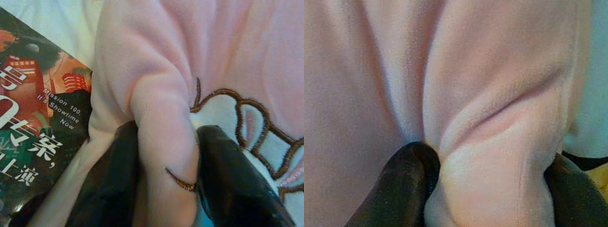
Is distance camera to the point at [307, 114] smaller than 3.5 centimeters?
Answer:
No.
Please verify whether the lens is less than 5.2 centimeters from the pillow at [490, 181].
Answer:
No.
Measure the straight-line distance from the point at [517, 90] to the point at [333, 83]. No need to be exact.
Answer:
5 centimeters.
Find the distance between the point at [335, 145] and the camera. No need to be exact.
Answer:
9 centimeters.
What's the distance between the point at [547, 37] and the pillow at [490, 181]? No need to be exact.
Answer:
4 centimeters.
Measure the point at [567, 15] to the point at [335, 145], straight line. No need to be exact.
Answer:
7 centimeters.
